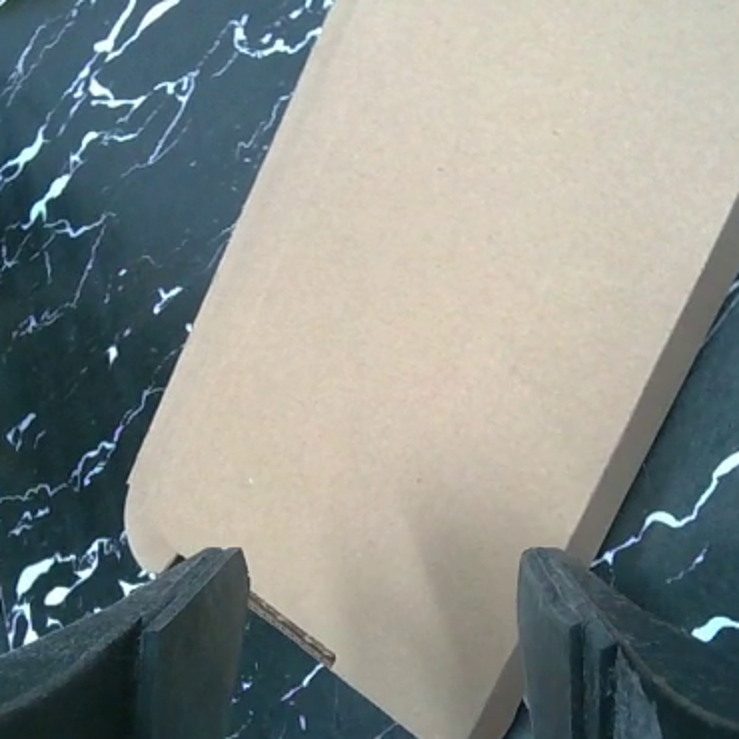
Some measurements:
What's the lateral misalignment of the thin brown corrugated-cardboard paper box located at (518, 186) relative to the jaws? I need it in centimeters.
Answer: right: 3
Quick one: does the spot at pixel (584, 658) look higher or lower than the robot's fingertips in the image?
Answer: lower
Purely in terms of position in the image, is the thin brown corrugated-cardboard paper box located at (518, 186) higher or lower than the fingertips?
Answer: higher
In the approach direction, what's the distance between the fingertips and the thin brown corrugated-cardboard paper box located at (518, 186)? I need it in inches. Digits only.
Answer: 4
